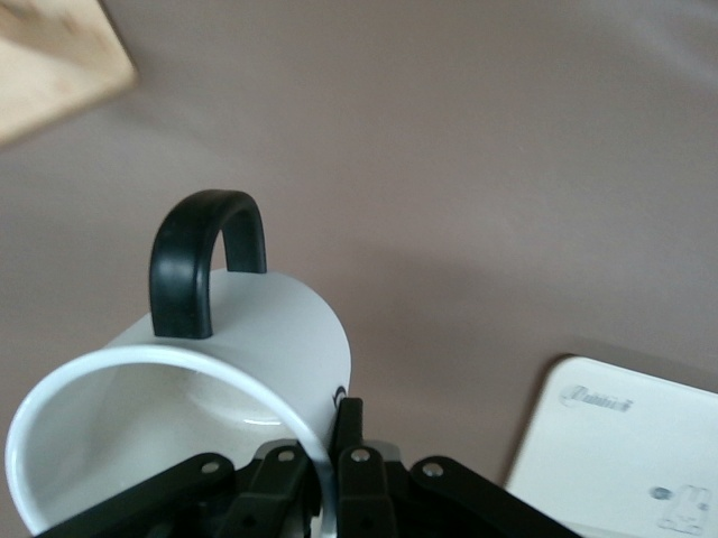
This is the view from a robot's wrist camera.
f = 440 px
Prompt: Estimate depth: the black handle seen at (205, 259). I need it in metres.
Response: 0.115 meters

Prompt: Depth estimate for the spot at pixel (369, 156), please. I need it in metres.
Response: 0.432 meters

Prompt: Which is farther out, the spot at pixel (160, 239) or the spot at pixel (146, 300)?
Response: the spot at pixel (146, 300)

Prompt: How far off is the spot at pixel (413, 354) from whoever took this picture? I need it in metres.
Response: 0.469 meters

Prompt: How far off is the spot at pixel (323, 425) from whoever took this picture? I need it in metres.
Response: 0.127 meters

